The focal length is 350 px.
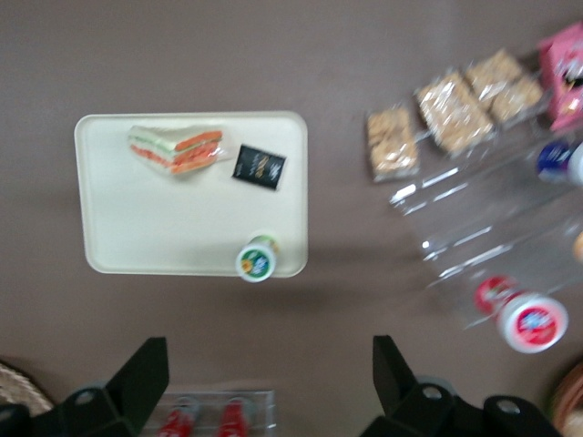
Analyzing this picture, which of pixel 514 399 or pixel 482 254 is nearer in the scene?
pixel 514 399

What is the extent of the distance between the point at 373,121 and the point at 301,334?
1.220ft

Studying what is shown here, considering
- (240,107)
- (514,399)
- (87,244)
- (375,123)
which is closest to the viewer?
(514,399)

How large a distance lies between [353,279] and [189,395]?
1.222 ft

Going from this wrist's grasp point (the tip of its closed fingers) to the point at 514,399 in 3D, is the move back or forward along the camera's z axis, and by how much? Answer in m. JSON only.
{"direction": "back", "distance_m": 0.065}

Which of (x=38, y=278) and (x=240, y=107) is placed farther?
(x=38, y=278)

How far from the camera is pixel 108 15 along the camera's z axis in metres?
0.547

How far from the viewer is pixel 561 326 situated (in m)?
0.345

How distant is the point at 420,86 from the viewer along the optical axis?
21.06 inches

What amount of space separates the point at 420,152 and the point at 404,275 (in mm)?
201

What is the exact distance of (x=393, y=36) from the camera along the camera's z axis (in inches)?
20.72

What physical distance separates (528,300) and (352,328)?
1.006 feet

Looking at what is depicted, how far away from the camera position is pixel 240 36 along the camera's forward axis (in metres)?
0.540

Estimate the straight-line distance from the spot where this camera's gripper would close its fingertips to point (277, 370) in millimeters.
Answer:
514

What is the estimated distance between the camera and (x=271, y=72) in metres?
0.545

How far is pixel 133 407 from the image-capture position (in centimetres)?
11.1

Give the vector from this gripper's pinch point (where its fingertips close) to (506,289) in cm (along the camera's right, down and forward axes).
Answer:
(24.3, 2.5, 22.9)

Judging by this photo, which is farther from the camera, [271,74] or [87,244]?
[87,244]

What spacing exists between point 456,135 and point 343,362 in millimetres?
415

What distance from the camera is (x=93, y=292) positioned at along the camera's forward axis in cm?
62.0

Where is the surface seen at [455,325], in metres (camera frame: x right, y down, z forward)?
(0.270, 0.180, 0.588)

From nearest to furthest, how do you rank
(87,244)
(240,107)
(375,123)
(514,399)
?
(514,399) → (375,123) → (240,107) → (87,244)

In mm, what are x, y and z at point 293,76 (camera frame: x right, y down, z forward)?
(-3, -223, 544)

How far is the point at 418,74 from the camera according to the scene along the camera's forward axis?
532 mm

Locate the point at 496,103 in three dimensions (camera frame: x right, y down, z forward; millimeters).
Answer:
(283, -163, 488)

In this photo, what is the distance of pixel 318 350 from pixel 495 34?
22.59 inches

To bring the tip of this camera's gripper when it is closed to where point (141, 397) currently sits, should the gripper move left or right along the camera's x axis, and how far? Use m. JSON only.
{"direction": "left", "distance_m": 0.042}
